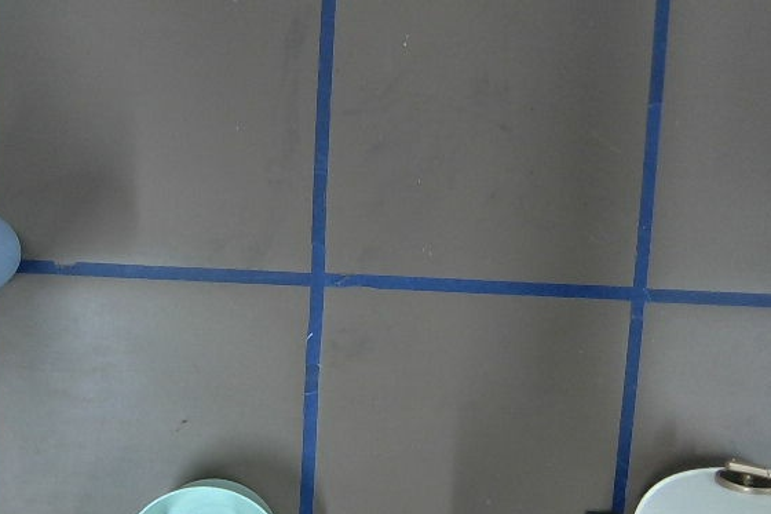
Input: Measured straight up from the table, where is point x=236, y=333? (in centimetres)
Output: Its height is 0.0 centimeters.
